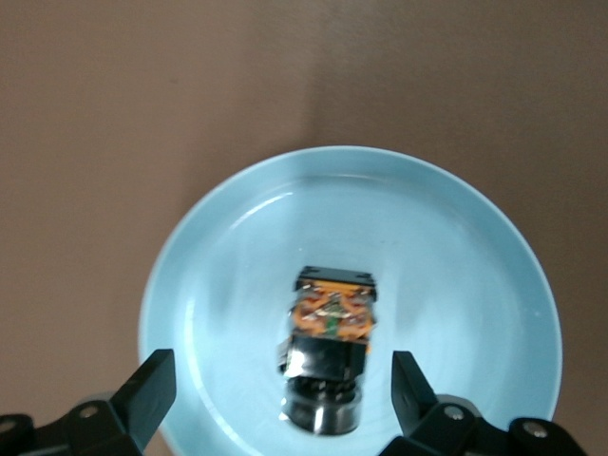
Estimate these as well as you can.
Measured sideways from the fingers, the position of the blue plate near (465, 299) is 84 mm right.
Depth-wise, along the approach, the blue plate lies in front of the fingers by 8 mm.
